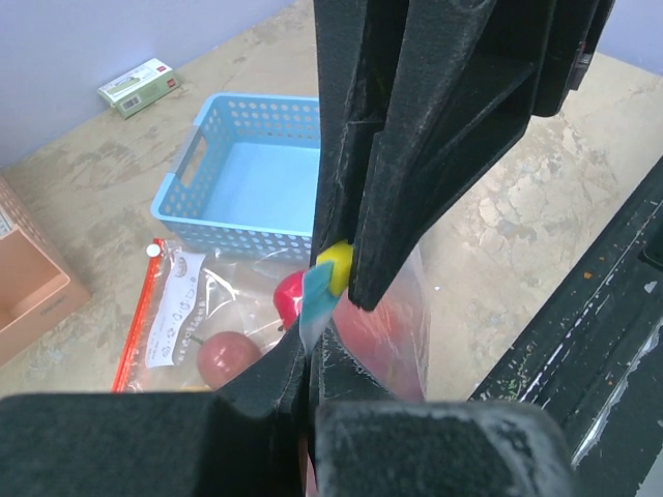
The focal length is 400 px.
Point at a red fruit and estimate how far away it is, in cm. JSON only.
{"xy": [226, 352], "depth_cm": 37.9}
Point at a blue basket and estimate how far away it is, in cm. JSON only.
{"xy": [244, 202], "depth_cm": 53.7}
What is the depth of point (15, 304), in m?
0.48
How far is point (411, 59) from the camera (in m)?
0.08
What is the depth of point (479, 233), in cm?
49.3
